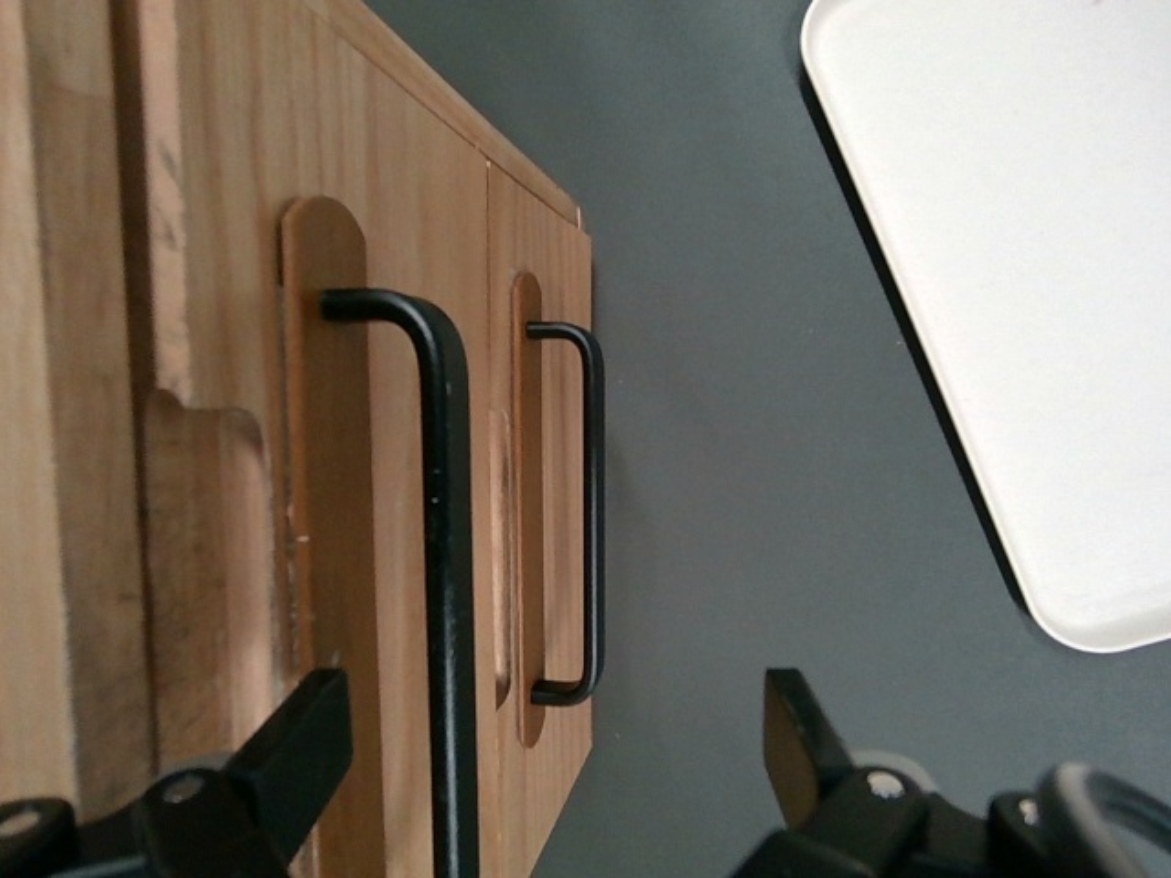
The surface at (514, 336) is 13.8 cm above the work surface.
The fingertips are 27.8 cm off the work surface.
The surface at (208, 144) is 30.7 cm above the work surface.
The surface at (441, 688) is 28.0 cm above the work surface.
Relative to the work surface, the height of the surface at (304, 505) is 28.9 cm.
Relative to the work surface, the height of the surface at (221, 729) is 30.6 cm.
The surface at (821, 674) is 0.0 cm above the work surface.
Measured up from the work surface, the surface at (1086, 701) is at 0.0 cm.
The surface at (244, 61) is 29.5 cm above the work surface.
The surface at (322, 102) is 27.0 cm above the work surface.
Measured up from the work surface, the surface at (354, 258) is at 26.5 cm.
